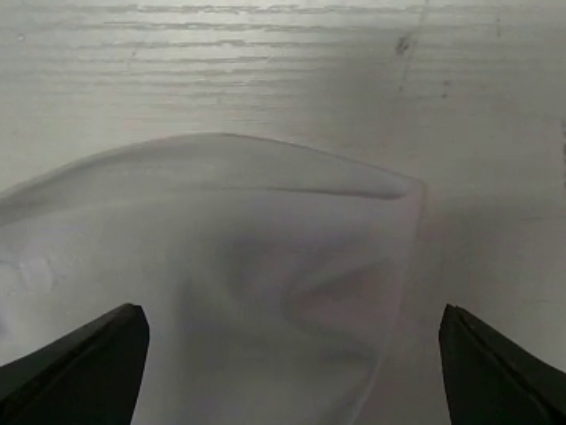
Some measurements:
Query: What depth does the camera see point (395, 74) at? Tell me briefly.
Result: The image puts point (395, 74) at a depth of 15 centimeters.
Query: Point (227, 358) is how far from the camera? Use a full sentence.
Result: Relative to the camera, point (227, 358) sits at a depth of 18 centimeters.
Query: How far away from the viewer does point (337, 271) sit? Tell me briefly.
Result: The range from the camera to point (337, 271) is 17 centimeters.
Query: What's the depth of point (304, 361) in this frame? Use a full sentence.
Result: The distance between the camera and point (304, 361) comes out to 18 centimeters.
Query: Distance of point (304, 361) relative to point (227, 358)? Tell me briefly.
Result: Straight-line distance, point (227, 358) to point (304, 361): 2 centimeters.
Query: what is distance between point (552, 285) and point (337, 271)
Use a full sentence.
Result: The segment joining point (552, 285) and point (337, 271) has a length of 6 centimeters.
Query: How distant is point (277, 358) from point (220, 24)? Tell me briefly.
Result: As the crow flies, point (220, 24) to point (277, 358) is 9 centimeters.
